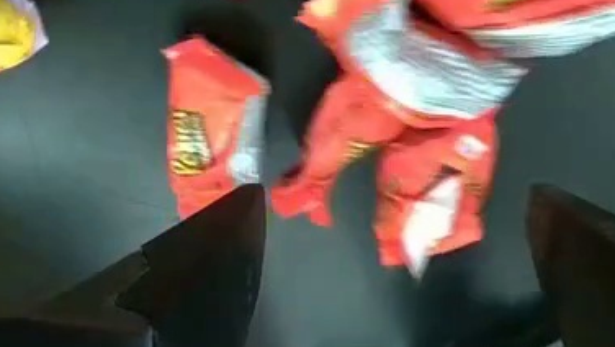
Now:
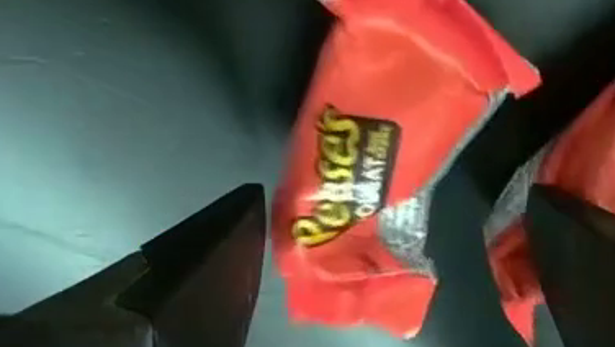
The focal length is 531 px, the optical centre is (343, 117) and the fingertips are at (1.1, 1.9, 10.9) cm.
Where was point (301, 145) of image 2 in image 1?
[168, 123]
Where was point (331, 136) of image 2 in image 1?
[175, 120]
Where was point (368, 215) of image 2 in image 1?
[209, 160]
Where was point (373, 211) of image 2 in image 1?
[211, 158]
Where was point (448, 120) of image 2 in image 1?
[226, 110]
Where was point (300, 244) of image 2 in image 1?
[175, 174]
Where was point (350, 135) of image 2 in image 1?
[184, 119]
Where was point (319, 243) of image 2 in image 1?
[188, 174]
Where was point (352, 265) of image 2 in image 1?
[211, 187]
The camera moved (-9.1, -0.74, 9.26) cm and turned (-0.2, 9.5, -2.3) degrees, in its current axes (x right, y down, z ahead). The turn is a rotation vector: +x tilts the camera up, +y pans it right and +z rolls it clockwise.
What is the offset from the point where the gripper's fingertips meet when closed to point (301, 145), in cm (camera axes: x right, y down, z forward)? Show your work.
In image 1: (168, 123)
Lens distortion: small
With the camera's turn undone = (168, 123) rotated by (0.2, -9.5, 2.3) degrees = (64, 112)
Disparity in x = 64 - 301 = -237 px
Pixels from centre = 64 - 343 = -279 px
Depth = (focal length * move right - pixels from centre * move ahead) / disparity = (531 * (-9.1) - (-279) * 9.26) / (-237) = (-4832.1 - (-2583.54)) / (-237) = -2248.56 / (-237) = 9.5 cm
Right of the camera = (x - centre x) * depth / focal length = (301 - 343) * 9.5 / 531 = -0.8 cm
Down from the camera = (y - centre y) * depth / focal length = (145 - 117) * 9.5 / 531 = 0.5 cm
From the fingertips = (right, down, depth) - fingertips = (-0.8, 0.5, 9.5) - (1.1, 1.9, 10.9) = (-1.9, -1.4, -1.4) cm
Would the fingertips close on that exact spot? maybe
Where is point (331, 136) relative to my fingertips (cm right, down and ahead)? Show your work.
In image 1: (175, 120)
Lens distortion: small
With the camera's turn undone = (175, 120) rotated by (0.2, -9.5, 2.3) degrees = (72, 109)
Disparity in x = 72 - 331 = -259 px
Pixels from centre = 72 - 343 = -271 px
Depth = (focal length * move right - pixels from centre * move ahead) / disparity = (531 * (-9.1) - (-271) * 9.26) / (-259) = (-4832.1 - (-2509.46)) / (-259) = -2322.64 / (-259) = 9.0 cm
Right of the camera = (x - centre x) * depth / focal length = (331 - 343) * 9.0 / 531 = -0.2 cm
Down from the camera = (y - centre y) * depth / focal length = (136 - 117) * 9.0 / 531 = 0.3 cm
From the fingertips = (right, down, depth) - fingertips = (-0.2, 0.3, 9.0) - (1.1, 1.9, 10.9) = (-1.3, -1.6, -1.9) cm
Would the fingertips close on that exact spot? no
